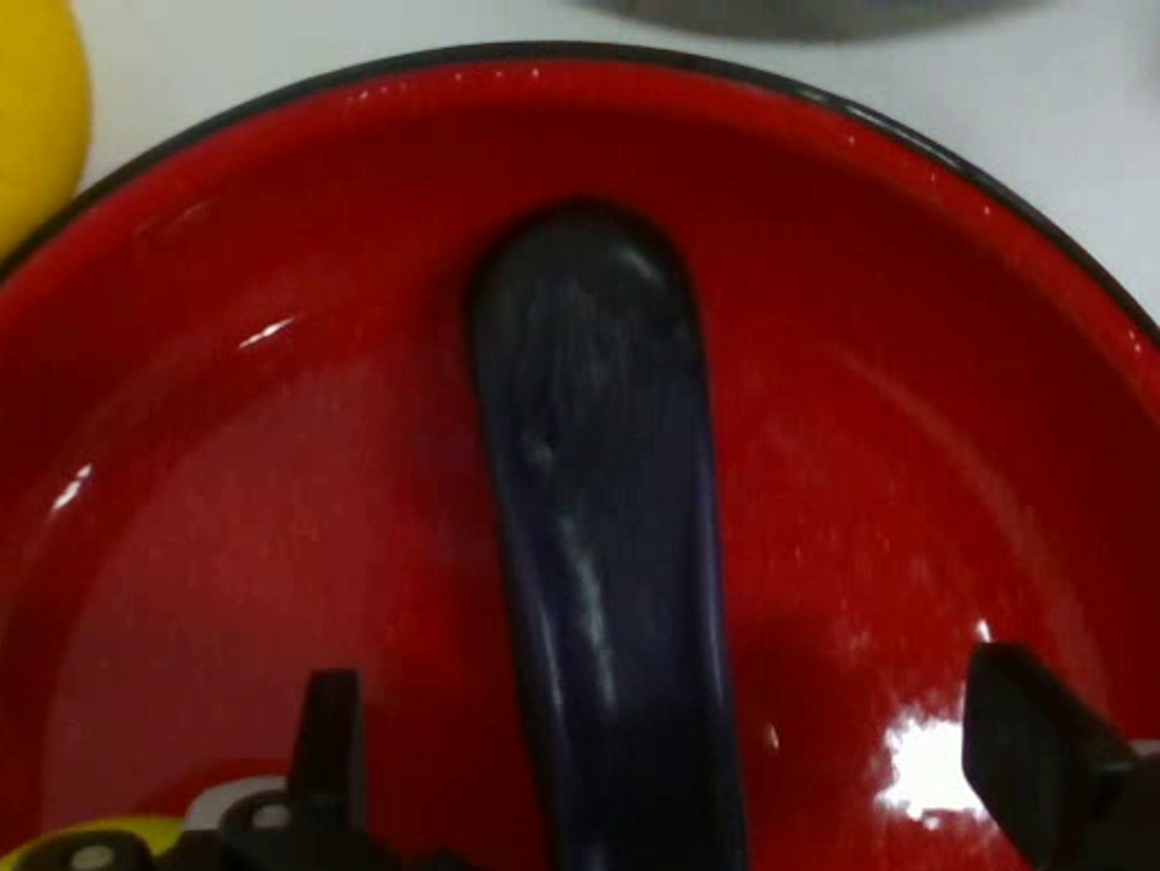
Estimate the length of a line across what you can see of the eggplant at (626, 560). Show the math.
True span ≈ 3.3 cm
Opposite edges: (506, 575), (719, 549)
Apparent span = √((719 − 506)² + (575 − 549)²) = 215 px
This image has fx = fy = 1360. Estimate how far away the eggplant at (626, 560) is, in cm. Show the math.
Distance from the camera = focal length × true span ÷ apparent span = 1360 × 3.3 ÷ 215 = 20.9 cm
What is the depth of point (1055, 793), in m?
0.156
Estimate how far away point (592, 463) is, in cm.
21.2
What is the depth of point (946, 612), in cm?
23.2
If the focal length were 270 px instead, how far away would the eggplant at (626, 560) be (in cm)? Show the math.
Distance from the camera = focal length × true span ÷ apparent span = 270 × 3.3 ÷ 215 = 4.1 cm
